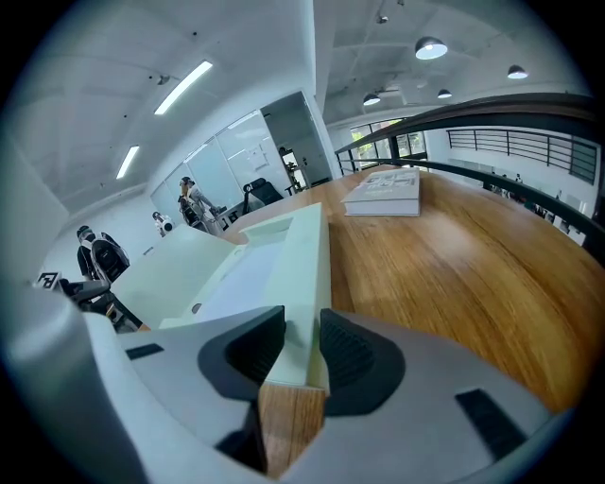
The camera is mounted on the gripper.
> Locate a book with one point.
(382, 191)
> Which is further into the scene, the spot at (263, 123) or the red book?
red book not visible
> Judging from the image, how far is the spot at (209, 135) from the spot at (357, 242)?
roughly 12.3 feet
